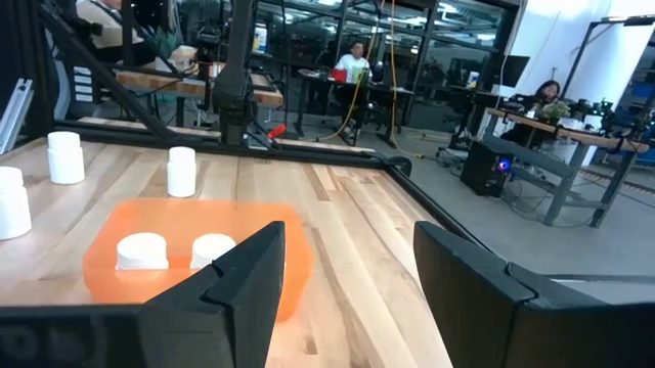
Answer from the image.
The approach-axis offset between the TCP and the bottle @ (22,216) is 23.1 cm.
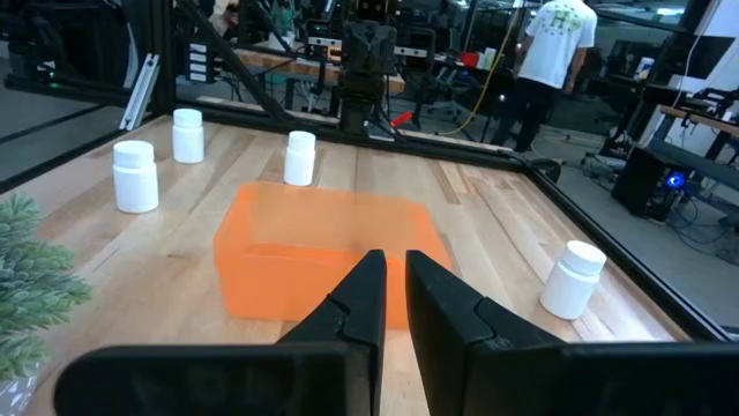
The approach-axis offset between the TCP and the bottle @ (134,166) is 27.5 cm.
